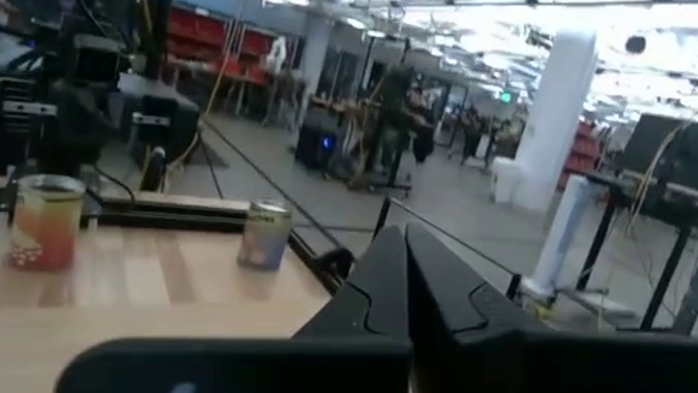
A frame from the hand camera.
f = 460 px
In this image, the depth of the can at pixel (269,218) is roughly 67 cm.
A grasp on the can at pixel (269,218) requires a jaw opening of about 7 cm.
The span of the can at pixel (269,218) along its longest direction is 11 cm.
